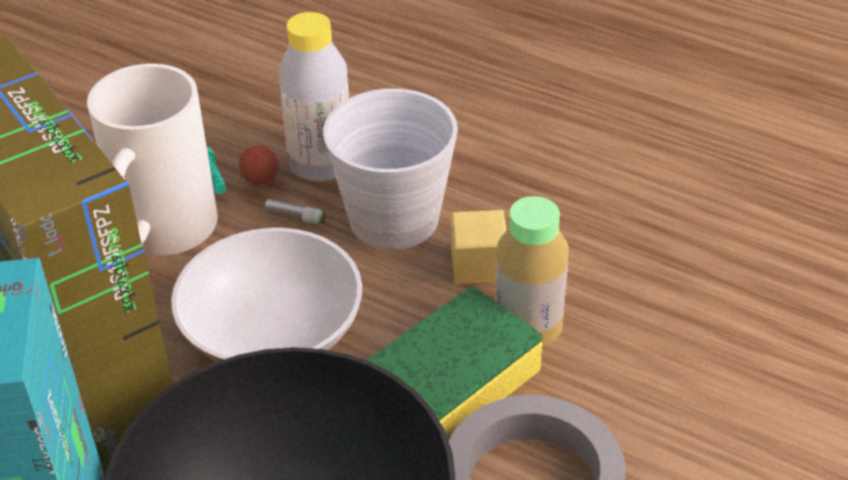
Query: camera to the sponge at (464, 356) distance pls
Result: approx. 803 mm
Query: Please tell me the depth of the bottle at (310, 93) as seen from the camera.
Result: approx. 922 mm
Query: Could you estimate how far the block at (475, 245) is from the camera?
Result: approx. 872 mm
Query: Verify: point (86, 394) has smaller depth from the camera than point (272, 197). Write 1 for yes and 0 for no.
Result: 1
